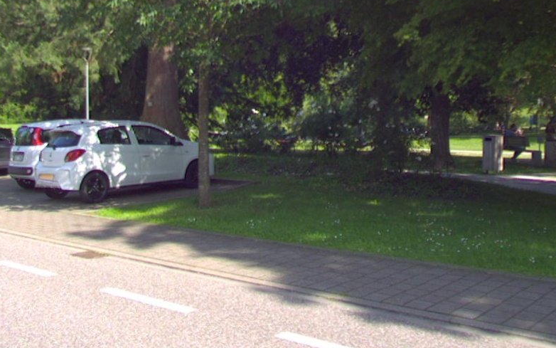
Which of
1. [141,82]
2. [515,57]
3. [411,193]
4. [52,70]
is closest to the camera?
[515,57]

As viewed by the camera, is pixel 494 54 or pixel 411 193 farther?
pixel 411 193

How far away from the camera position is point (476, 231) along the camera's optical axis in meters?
9.13

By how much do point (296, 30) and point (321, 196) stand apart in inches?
131

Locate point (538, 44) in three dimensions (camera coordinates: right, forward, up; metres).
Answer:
(2.92, 7.99, 1.42)

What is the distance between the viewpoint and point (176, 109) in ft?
112

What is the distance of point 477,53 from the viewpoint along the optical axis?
849 centimetres

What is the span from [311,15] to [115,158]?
4743 mm

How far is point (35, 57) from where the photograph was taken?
26.4m

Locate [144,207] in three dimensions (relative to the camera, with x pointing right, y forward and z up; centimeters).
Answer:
(-238, 1260, -57)

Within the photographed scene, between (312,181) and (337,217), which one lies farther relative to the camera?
(312,181)

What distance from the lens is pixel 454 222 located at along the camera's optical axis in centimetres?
981

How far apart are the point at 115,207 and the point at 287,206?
318 centimetres

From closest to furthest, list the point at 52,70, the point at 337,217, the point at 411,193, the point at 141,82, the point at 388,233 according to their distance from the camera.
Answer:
the point at 388,233
the point at 337,217
the point at 411,193
the point at 52,70
the point at 141,82

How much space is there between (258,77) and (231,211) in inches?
607

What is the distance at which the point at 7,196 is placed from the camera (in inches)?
607

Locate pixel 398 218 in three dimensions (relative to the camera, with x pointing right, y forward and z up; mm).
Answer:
(1702, 10239, -594)

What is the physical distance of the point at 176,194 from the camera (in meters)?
14.2

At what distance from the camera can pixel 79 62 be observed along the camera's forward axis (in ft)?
90.1

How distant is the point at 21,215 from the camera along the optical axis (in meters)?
12.1

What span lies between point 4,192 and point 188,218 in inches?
297

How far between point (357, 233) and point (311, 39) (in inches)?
166

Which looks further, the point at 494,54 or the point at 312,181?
the point at 312,181
